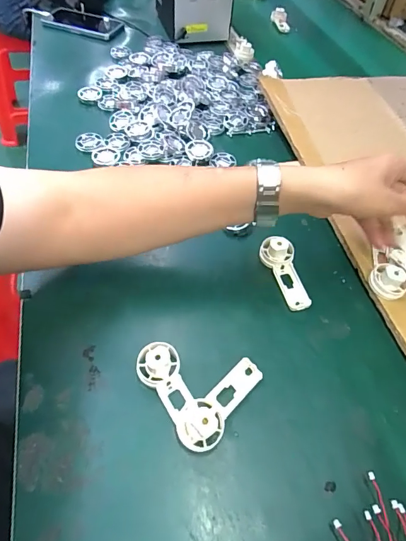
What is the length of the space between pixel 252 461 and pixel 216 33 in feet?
2.659

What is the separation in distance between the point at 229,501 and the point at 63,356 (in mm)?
194

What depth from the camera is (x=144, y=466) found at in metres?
0.344

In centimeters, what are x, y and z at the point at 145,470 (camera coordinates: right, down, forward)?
(-4.7, 16.2, 34.2)

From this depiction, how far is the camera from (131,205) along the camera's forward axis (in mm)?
360

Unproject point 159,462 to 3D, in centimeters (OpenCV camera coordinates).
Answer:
(-3.6, 15.7, 34.6)

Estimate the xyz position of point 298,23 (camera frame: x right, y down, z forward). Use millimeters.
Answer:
(246, -640, 937)

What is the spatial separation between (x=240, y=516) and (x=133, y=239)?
0.247 m

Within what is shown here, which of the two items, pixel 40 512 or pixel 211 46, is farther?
pixel 211 46

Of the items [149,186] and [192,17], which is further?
[192,17]

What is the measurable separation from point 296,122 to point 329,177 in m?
0.277

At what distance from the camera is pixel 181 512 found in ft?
1.071

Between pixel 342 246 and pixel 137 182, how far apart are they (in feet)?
0.891

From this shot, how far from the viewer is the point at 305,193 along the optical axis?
358mm

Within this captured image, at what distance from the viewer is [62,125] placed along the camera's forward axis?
0.630 m

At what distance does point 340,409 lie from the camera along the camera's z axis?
37.8 centimetres

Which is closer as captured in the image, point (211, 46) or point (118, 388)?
point (118, 388)

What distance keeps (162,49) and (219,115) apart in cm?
25.0

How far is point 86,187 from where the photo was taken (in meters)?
0.357

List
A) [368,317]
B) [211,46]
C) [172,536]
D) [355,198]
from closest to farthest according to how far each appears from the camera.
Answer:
[172,536] → [355,198] → [368,317] → [211,46]

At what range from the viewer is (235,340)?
41.5cm

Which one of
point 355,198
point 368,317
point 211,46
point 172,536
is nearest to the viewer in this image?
point 172,536

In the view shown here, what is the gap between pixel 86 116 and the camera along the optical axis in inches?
24.87
